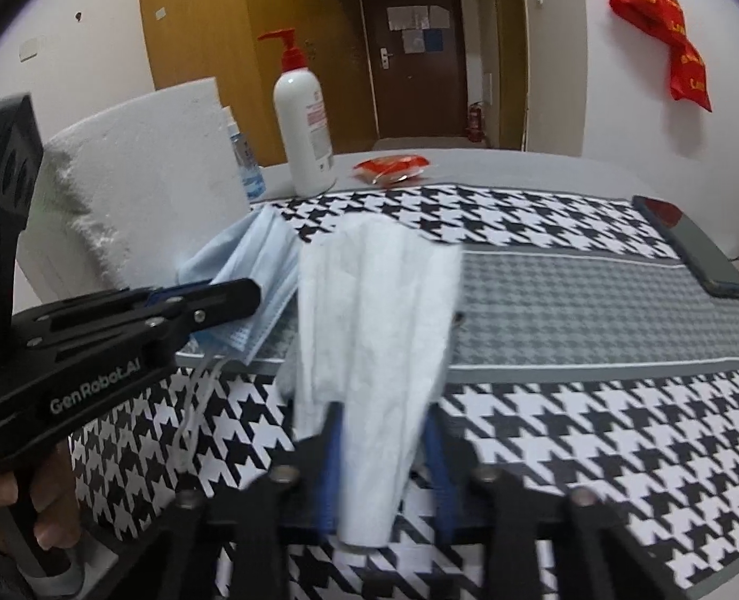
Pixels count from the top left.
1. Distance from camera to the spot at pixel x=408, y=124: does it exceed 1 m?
Yes
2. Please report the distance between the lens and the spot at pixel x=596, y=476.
0.10 m
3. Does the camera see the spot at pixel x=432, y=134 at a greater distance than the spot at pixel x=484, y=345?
Yes
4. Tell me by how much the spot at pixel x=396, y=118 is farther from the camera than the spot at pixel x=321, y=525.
3.27 m
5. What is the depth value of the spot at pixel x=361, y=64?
2.67 m
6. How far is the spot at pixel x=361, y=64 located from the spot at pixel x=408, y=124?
0.93 m
